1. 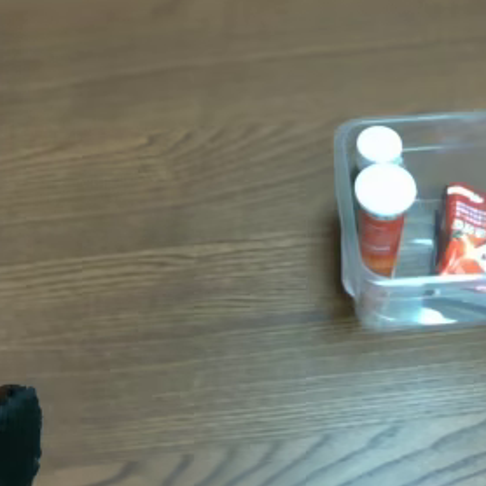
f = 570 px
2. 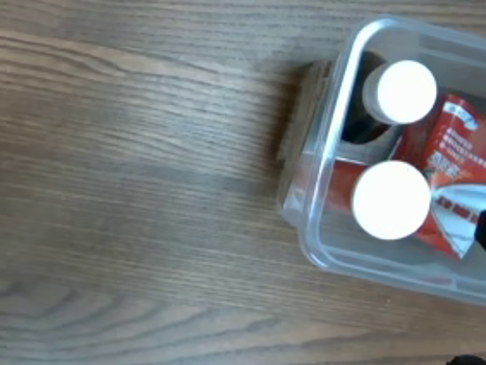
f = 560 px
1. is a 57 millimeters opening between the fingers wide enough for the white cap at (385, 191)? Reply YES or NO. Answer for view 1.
YES
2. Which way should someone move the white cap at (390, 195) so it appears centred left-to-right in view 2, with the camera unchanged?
Left
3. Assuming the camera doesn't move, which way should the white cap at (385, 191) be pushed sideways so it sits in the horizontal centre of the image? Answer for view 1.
Left
